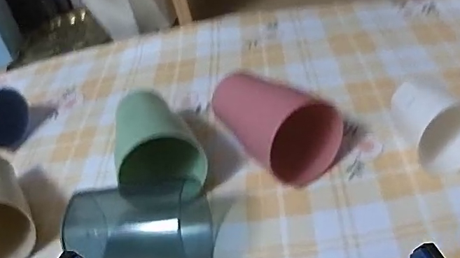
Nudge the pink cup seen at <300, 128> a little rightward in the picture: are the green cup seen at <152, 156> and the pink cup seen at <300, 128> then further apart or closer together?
further apart
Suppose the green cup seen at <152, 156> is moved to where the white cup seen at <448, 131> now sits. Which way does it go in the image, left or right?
right
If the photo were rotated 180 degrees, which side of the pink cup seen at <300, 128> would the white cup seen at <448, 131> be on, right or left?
left
